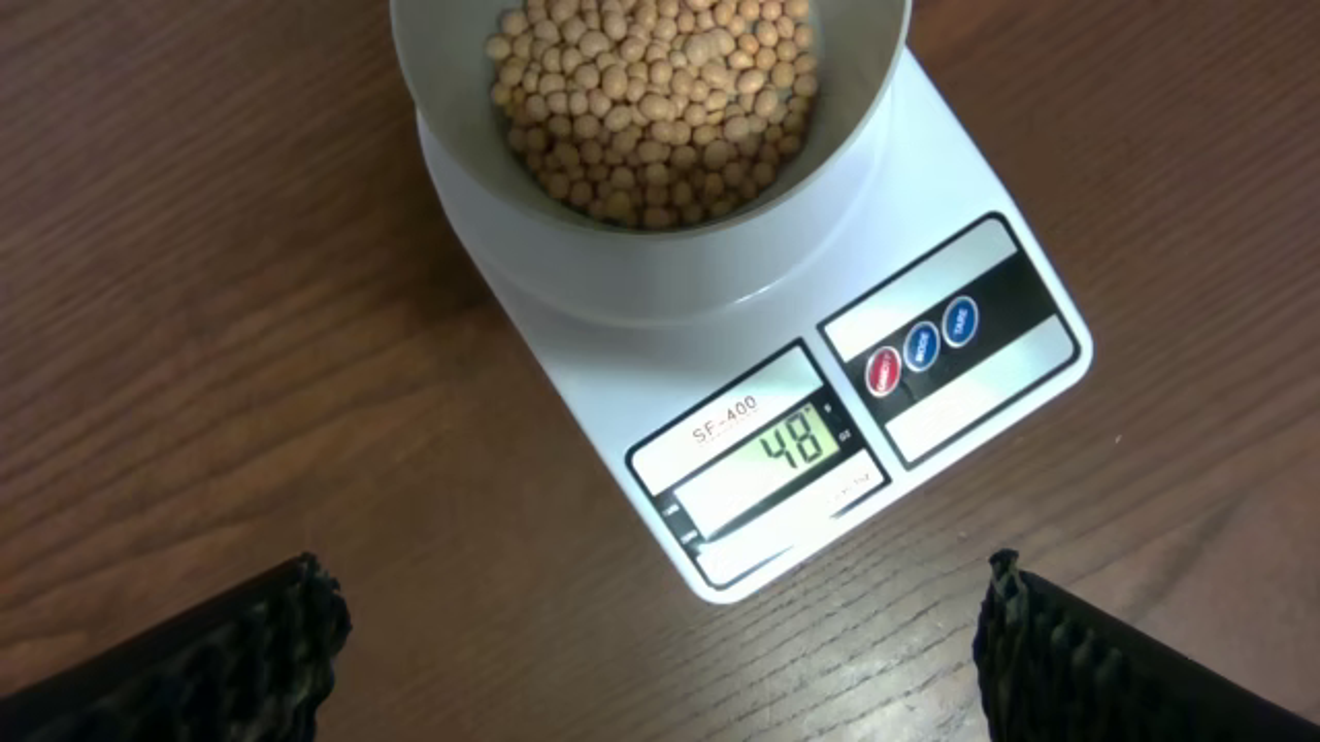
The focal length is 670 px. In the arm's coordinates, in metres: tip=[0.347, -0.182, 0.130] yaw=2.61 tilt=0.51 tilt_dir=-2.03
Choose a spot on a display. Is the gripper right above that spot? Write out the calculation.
Display: pixel (774, 448)
Going straight down, the gripper lands at: (677, 499)
Error right in the image ≈ 0.031 m
Error up in the image ≈ 0.016 m
Image right, in the arm's axes = (cos(yaw), sin(yaw)) = (cos(2.61), sin(2.61)) = (-0.862, 0.507)
Image up, in the arm's axes = (-sin(yaw), cos(yaw)) = (-0.507, -0.862)
Move = error right × image right + error up × image up = 0.031 × (-0.862, 0.507) + 0.016 × (-0.507, -0.862) = (-0.035, 0.002) m
Goal = tip + move = (0.347, -0.182) + (-0.035, 0.002) = (0.312, -0.180) m
Length of the move = √((-0.035)² + 0.002²) = 0.035 m
Lined up (within 0.02 m)? 0.035 ≥ 0.02, so no
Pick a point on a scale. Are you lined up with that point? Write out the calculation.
Scale: pixel (970, 248)
Going straight down, the gripper lands at: (677, 499)
Error right in the image ≈ 0.092 m
Error up in the image ≈ 0.078 m
Image right, in the arm's axes = (cos(yaw), sin(yaw)) = (cos(2.61), sin(2.61)) = (-0.862, 0.507)
Image up, in the arm's axes = (-sin(yaw), cos(yaw)) = (-0.507, -0.862)
Move = error right × image right + error up × image up = 0.092 × (-0.862, 0.507) + 0.078 × (-0.507, -0.862) = (-0.119, -0.021) m
Goal = tip + move = (0.347, -0.182) + (-0.119, -0.021) = (0.228, -0.203) m
Length of the move = √((-0.119)² + (-0.021)²) = 0.121 m
Lined up (within 0.02 m)? 0.121 ≥ 0.02, so no
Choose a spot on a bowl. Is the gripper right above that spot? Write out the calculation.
Bowl: pixel (838, 151)
Going straight down, the gripper lands at: (677, 499)
Error right in the image ≈ 0.036 m
Error up in the image ≈ 0.084 m
Image right, in the arm's axes = (cos(yaw), sin(yaw)) = (cos(2.61), sin(2.61)) = (-0.862, 0.507)
Image up, in the arm's axes = (-sin(yaw), cos(yaw)) = (-0.507, -0.862)
Move = error right × image right + error up × image up = 0.036 × (-0.862, 0.507) + 0.084 × (-0.507, -0.862) = (-0.074, -0.054) m
Goal = tip + move = (0.347, -0.182) + (-0.074, -0.054) = (0.273, -0.236) m
Length of the move = √((-0.074)² + (-0.054)²) = 0.092 m
Lined up (within 0.02 m)? 0.092 ≥ 0.02, so no
